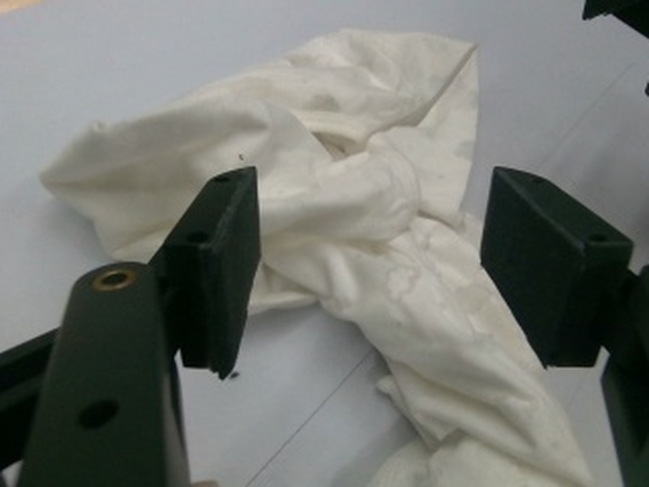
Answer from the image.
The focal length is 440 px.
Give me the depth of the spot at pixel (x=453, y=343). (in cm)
16.7 centimeters
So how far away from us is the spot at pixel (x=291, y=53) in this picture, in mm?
287 millimeters
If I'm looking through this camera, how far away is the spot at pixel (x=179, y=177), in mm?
190 millimeters
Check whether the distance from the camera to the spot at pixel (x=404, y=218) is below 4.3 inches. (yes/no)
no
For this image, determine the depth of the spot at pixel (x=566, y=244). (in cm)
8.0 centimeters
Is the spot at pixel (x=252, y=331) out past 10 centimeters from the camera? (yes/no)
yes
